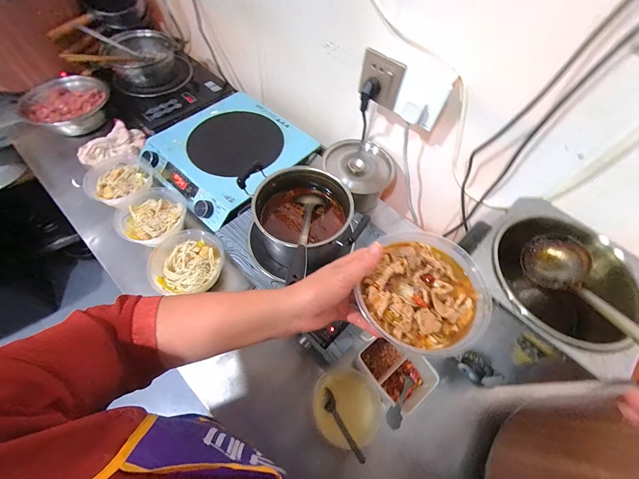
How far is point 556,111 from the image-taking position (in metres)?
0.433

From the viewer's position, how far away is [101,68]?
0.855 meters

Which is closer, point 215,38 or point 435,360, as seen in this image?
point 435,360

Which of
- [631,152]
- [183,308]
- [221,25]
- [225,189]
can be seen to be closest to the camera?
[183,308]

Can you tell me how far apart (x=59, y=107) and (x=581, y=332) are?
4.147 feet

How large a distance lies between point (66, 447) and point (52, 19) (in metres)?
1.057

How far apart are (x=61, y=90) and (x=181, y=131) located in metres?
0.429

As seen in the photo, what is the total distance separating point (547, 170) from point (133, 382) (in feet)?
2.352

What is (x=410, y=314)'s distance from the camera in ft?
1.001

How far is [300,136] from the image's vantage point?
0.743m

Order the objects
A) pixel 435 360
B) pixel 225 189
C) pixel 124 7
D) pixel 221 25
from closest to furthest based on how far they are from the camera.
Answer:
pixel 435 360
pixel 225 189
pixel 221 25
pixel 124 7

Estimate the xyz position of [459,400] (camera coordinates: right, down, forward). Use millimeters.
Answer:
(266, 308, 533)

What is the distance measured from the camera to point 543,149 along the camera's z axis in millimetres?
499

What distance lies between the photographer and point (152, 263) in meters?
0.562

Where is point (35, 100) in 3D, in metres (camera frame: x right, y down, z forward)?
(-0.769, -0.377, 0.757)

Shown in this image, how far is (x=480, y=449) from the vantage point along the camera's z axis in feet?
1.618

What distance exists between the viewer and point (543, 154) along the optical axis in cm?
50.5

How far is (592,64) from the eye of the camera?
378 mm

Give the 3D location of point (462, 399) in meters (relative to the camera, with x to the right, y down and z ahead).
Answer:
(0.273, 0.305, 0.533)

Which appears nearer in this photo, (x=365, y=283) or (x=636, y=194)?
(x=365, y=283)

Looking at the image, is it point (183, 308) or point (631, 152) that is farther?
point (631, 152)

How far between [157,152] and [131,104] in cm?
23.1

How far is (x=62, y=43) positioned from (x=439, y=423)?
4.121 feet
